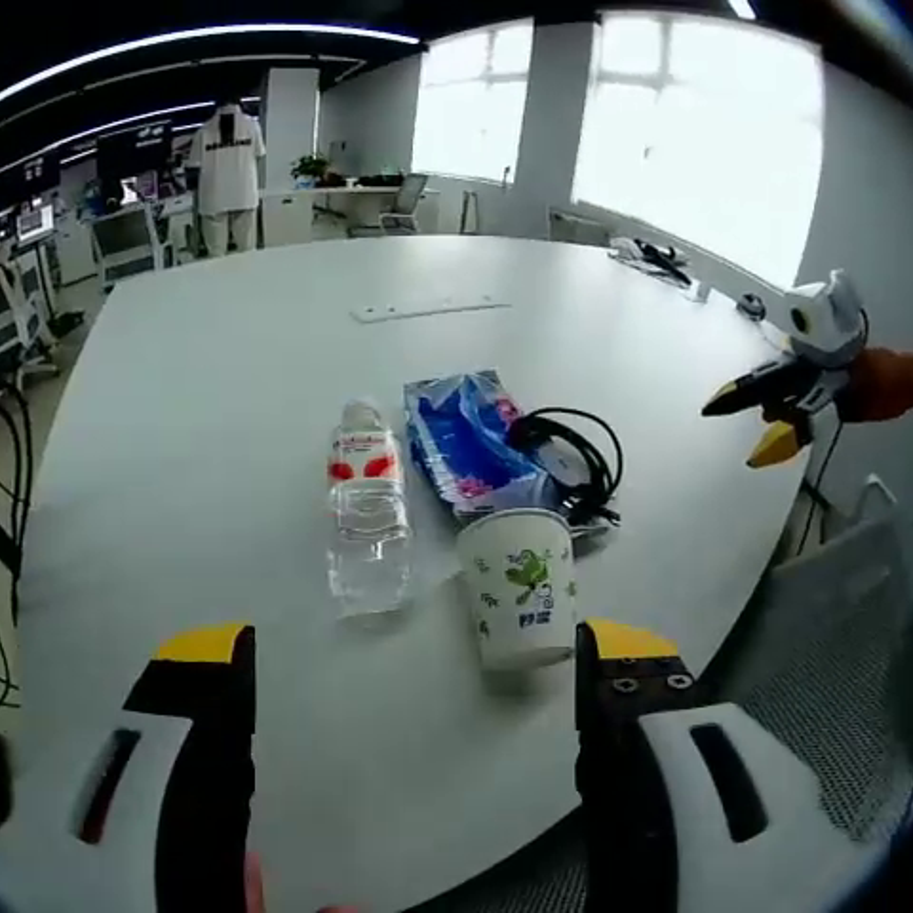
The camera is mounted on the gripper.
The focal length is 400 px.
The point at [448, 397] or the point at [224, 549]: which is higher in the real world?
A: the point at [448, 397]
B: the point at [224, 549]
A: the point at [448, 397]
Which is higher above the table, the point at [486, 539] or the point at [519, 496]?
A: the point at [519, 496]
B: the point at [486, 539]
B: the point at [486, 539]
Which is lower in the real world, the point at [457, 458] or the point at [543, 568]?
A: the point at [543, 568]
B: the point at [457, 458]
B: the point at [457, 458]
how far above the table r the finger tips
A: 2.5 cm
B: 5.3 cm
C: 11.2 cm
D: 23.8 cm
C: 11.2 cm
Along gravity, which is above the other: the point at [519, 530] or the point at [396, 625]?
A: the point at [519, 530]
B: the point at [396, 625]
A: the point at [519, 530]
